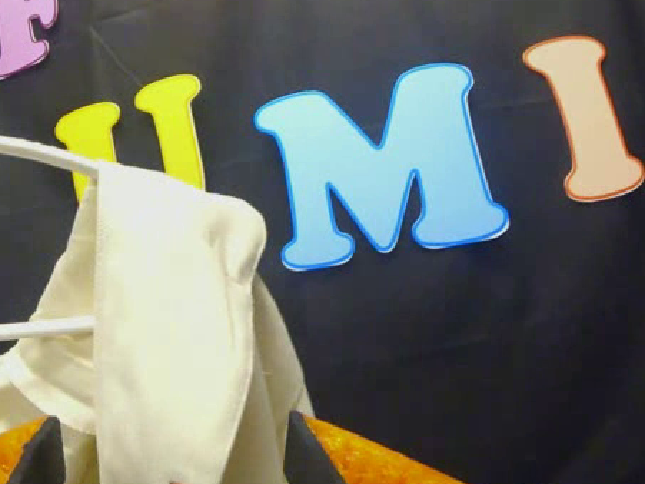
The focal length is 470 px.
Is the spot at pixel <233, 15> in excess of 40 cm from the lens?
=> Yes.
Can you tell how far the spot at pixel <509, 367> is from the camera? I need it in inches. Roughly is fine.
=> 28 in.
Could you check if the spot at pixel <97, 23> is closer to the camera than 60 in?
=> Yes.
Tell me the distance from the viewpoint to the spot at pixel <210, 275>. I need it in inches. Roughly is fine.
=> 6 in.
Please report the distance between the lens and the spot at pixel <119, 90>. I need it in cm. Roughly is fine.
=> 72 cm.
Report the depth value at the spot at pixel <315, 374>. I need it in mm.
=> 719 mm.
